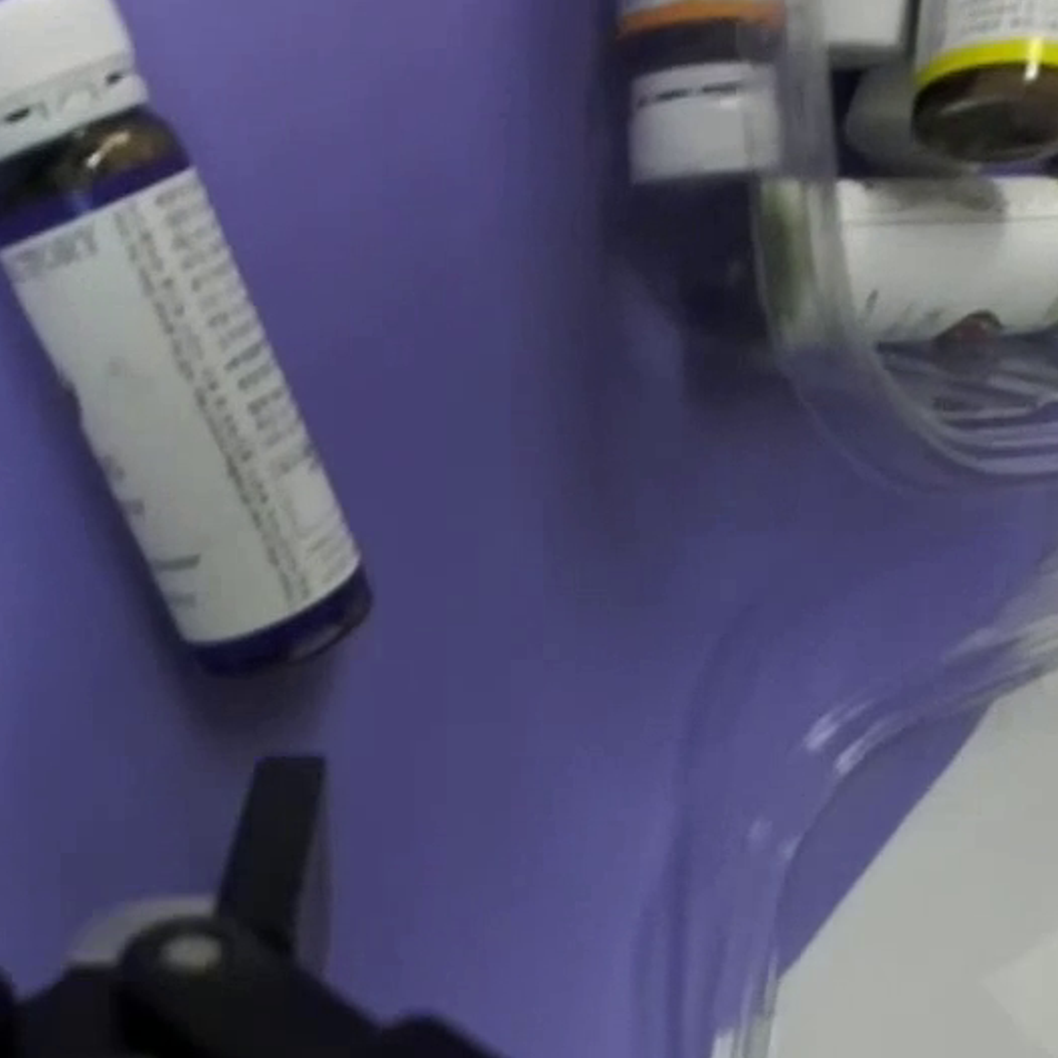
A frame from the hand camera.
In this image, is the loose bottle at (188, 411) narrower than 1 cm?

no

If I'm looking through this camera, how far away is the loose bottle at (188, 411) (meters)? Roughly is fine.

About 0.16 m.

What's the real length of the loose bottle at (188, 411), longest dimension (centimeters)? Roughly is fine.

I make the loose bottle at (188, 411) about 8 cm.

